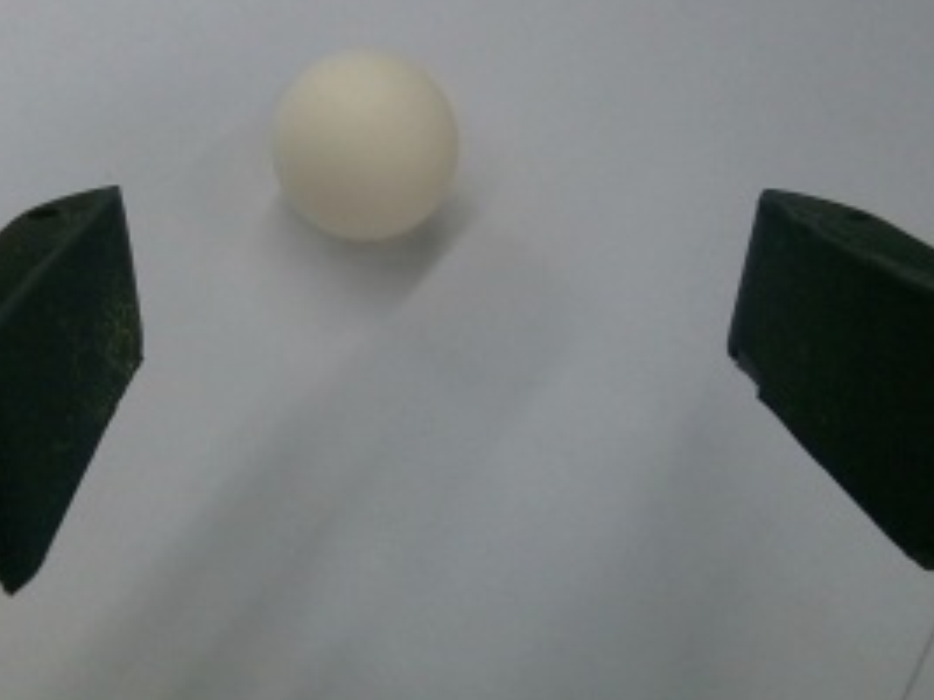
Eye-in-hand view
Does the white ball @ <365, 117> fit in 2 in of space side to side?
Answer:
Yes
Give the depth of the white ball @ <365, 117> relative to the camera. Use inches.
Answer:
5.8 in
